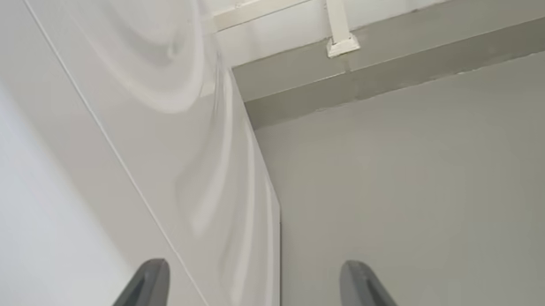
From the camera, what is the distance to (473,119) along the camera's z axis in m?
0.843

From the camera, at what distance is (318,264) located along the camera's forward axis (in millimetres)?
636

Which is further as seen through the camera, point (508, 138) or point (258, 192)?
point (508, 138)

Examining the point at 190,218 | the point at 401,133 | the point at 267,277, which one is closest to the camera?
the point at 190,218

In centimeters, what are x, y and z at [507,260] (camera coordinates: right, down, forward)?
(29.5, 13.6, 55.0)

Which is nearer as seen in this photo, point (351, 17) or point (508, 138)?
point (508, 138)

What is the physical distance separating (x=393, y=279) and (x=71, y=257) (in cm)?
45.5

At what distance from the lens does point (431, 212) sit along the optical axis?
2.180ft

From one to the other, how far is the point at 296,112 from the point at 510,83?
43.4 centimetres

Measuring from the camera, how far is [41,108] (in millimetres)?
202

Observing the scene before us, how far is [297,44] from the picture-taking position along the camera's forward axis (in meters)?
1.194

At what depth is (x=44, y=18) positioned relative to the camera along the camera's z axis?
0.729 feet

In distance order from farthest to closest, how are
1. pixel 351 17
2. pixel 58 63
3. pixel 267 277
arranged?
pixel 351 17, pixel 267 277, pixel 58 63

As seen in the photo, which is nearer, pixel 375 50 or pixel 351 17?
pixel 375 50

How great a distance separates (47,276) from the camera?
0.236 m

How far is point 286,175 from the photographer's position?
86.9cm

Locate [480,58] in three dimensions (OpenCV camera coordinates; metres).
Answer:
(0.430, -0.191, 0.988)

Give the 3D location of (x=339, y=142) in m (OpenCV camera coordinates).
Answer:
(0.134, -0.018, 0.916)

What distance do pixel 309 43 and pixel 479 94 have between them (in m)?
0.451

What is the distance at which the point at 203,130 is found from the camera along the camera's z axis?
43.3 centimetres

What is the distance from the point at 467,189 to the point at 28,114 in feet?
2.111

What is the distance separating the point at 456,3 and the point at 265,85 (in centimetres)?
49.9

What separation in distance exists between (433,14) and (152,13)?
3.051 feet
